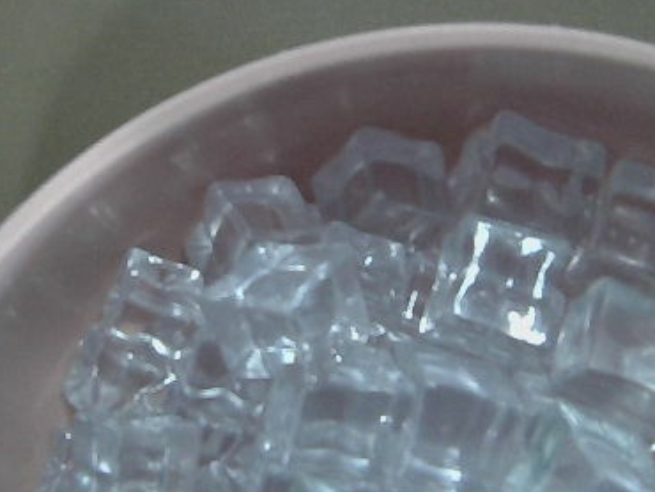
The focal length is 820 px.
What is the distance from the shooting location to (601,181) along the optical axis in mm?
171

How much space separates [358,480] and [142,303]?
58 millimetres

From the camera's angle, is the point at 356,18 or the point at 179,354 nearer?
the point at 179,354

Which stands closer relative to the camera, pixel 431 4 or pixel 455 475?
pixel 455 475

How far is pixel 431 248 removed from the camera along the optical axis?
6.84 inches

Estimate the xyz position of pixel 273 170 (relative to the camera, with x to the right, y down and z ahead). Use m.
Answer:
(-0.012, -0.017, 0.183)

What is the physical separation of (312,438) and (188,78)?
0.327ft

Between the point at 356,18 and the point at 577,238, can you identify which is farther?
the point at 356,18

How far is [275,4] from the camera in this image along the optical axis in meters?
0.213

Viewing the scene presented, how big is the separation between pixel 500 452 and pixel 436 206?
5.1 centimetres

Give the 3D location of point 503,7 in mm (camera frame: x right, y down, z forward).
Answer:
(47, -64, 220)

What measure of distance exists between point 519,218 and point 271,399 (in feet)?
0.204

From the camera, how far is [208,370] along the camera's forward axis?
0.568 ft

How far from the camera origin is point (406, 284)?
173mm

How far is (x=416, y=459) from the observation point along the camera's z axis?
174mm

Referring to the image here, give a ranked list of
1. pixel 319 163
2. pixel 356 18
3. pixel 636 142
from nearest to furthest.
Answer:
pixel 636 142
pixel 319 163
pixel 356 18

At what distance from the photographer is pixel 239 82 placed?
0.391 ft

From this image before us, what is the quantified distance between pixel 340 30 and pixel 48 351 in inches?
4.38

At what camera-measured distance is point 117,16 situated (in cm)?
21.0

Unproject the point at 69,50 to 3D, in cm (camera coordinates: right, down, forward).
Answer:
(-6.9, -5.2, 21.0)

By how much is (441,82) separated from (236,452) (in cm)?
8.7

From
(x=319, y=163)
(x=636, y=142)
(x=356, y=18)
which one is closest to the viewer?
(x=636, y=142)

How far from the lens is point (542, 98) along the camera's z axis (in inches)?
6.01
